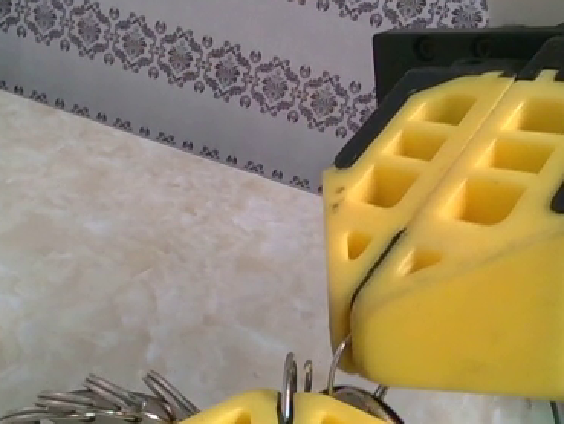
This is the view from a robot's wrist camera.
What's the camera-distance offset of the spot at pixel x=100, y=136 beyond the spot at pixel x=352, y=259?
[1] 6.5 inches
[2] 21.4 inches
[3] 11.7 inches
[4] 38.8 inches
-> 2
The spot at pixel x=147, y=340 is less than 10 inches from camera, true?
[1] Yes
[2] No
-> 2
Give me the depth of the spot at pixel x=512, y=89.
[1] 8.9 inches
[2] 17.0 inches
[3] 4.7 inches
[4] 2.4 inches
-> 3
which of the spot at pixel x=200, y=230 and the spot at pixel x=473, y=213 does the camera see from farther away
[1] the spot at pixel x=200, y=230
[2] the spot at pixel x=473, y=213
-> 1
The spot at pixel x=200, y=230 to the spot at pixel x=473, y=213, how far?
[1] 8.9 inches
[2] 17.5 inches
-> 2
